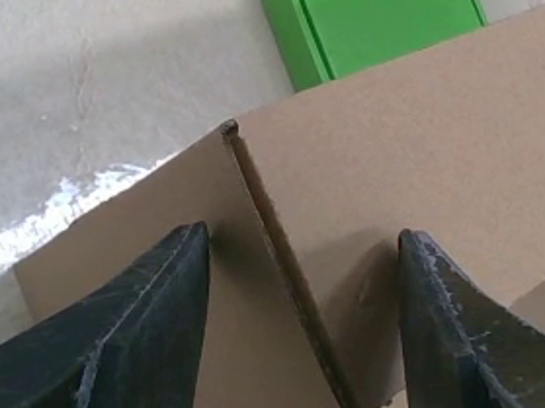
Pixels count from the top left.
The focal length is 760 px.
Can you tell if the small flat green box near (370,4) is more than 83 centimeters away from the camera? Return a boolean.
False

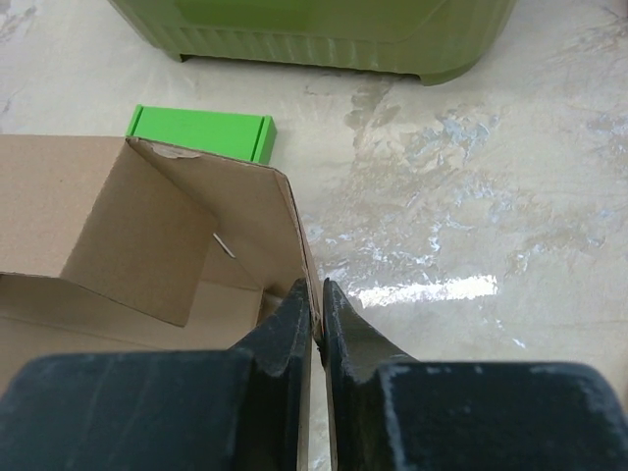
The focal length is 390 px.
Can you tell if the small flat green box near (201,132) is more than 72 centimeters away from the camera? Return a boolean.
False

